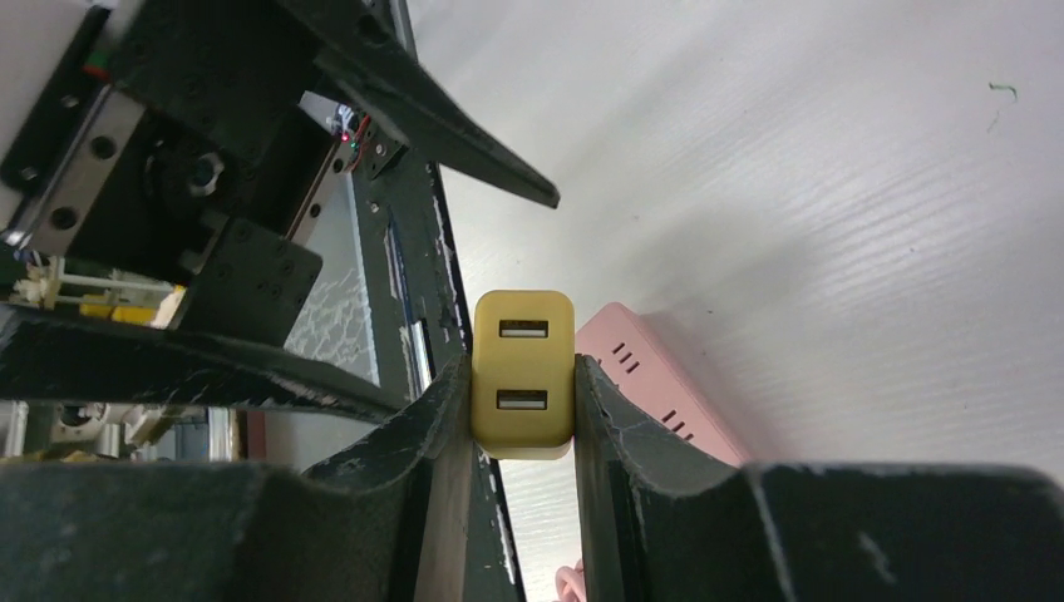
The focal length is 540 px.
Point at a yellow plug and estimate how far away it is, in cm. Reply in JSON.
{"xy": [522, 320], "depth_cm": 13.8}
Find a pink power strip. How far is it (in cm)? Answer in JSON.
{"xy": [619, 341], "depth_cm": 26.7}
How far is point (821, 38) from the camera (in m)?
0.243
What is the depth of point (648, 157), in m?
0.302
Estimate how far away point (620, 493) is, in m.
0.062
